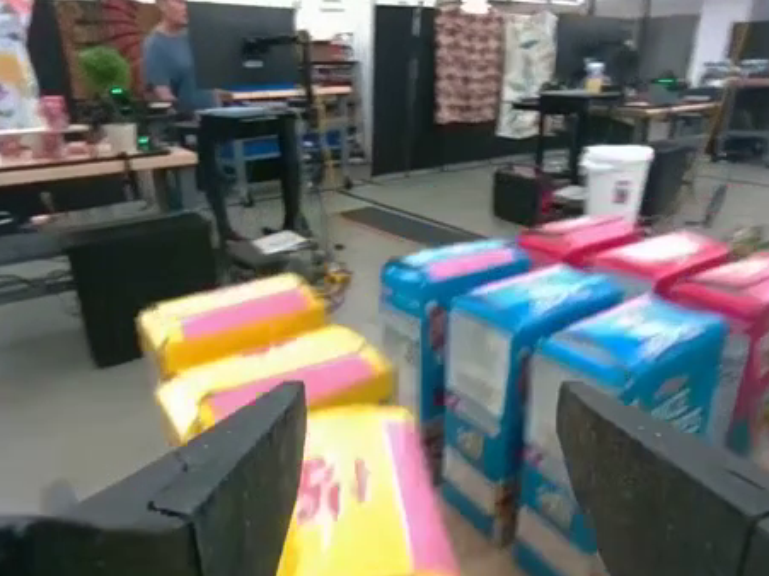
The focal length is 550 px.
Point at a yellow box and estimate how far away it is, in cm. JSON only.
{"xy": [328, 360], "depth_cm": 19.0}
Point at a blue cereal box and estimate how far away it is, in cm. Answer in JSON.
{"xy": [520, 309], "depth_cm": 23.2}
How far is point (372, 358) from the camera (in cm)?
19.4
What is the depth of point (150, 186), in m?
2.841
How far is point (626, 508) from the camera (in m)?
0.081
